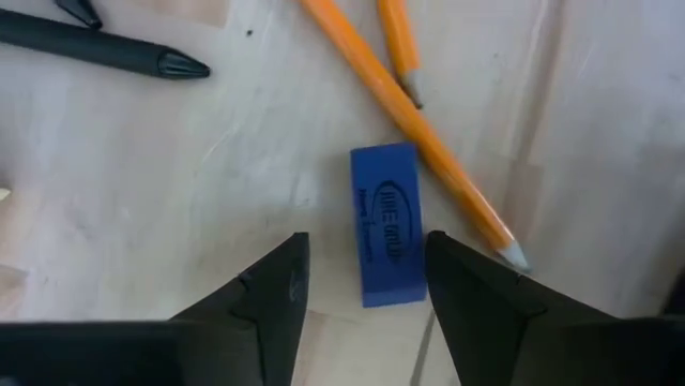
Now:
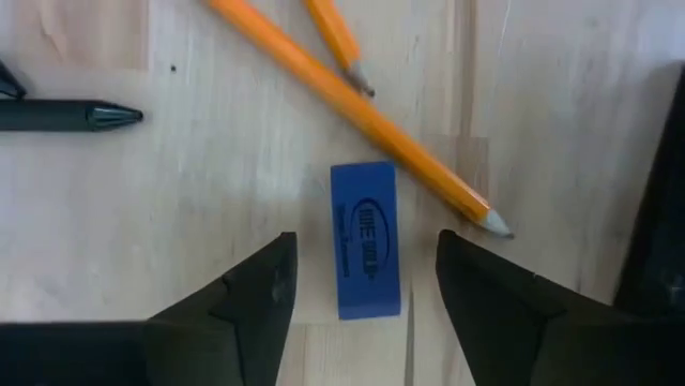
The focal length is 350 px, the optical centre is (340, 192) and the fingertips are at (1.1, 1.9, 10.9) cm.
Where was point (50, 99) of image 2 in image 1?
[125, 36]
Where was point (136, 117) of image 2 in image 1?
[203, 72]
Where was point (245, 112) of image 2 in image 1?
[310, 90]
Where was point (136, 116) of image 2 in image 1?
[204, 71]
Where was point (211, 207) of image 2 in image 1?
[255, 173]
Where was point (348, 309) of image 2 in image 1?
[372, 295]
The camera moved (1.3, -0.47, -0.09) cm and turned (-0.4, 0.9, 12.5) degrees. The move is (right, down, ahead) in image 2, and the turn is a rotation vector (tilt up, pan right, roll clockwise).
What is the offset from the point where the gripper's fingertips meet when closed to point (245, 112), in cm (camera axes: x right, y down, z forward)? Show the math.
Same point in image 1: (310, 90)
Lens distortion: small
With the camera's turn undone = (310, 90) rotated by (0.4, -0.9, -12.5) degrees = (283, 97)
Parallax in x = 283 - 245 = 38 px
Pixels from centre = 283 - 340 = -57 px
Depth = (focal length * move right - pixels from centre * move ahead) / parallax = (350 * 1.3 - (-57) * (-0.09)) / 38 = (455 - 5.13) / 38 = 449.87 / 38 = 11.8 cm
Right of the camera = (x - centre x) * depth / focal length = (245 - 340) * 11.8 / 350 = -3.2 cm
Down from the camera = (y - centre y) * depth / focal length = (112 - 192) * 11.8 / 350 = -2.7 cm
Offset = (right, down, depth) - fingertips = (-3.2, -2.7, 11.8) - (1.1, 1.9, 10.9) = (-4.3, -4.6, 0.9) cm
Between the fingers? no
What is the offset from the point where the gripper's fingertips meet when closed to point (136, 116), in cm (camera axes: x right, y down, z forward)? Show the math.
Same point in image 1: (204, 71)
Lens distortion: small
With the camera's turn undone = (204, 71) rotated by (0.4, -0.9, -12.5) degrees = (174, 101)
Parallax in x = 174 - 136 = 38 px
Pixels from centre = 174 - 340 = -166 px
Depth = (focal length * move right - pixels from centre * move ahead) / parallax = (350 * 1.3 - (-166) * (-0.09)) / 38 = (455 - 14.94) / 38 = 440.06 / 38 = 11.6 cm
Right of the camera = (x - centre x) * depth / focal length = (136 - 340) * 11.6 / 350 = -6.8 cm
Down from the camera = (y - centre y) * depth / focal length = (116 - 192) * 11.6 / 350 = -2.5 cm
Offset = (right, down, depth) - fingertips = (-6.8, -2.5, 11.6) - (1.1, 1.9, 10.9) = (-7.9, -4.4, 0.7) cm
Between the fingers? no
